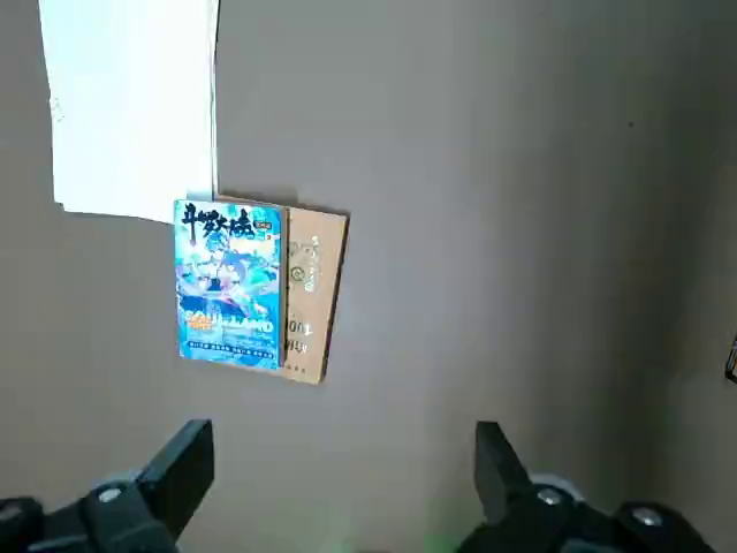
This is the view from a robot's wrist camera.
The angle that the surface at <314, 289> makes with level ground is 6°.
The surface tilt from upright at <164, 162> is 89°.
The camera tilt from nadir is 14°.
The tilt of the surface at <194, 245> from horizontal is 4°.
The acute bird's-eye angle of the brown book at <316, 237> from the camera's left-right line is 85°.
